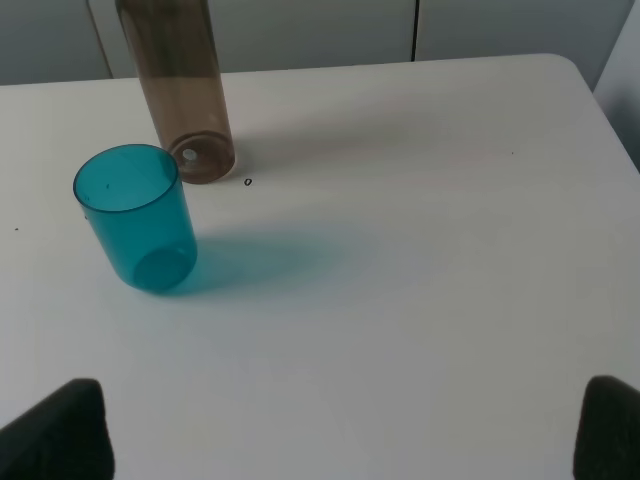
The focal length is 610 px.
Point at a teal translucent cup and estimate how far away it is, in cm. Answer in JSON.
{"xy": [127, 189], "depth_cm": 42.6}
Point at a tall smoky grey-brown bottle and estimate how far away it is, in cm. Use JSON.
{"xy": [170, 35], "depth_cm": 41.5}
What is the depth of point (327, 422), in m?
0.387
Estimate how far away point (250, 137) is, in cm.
56.8
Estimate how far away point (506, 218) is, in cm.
50.0
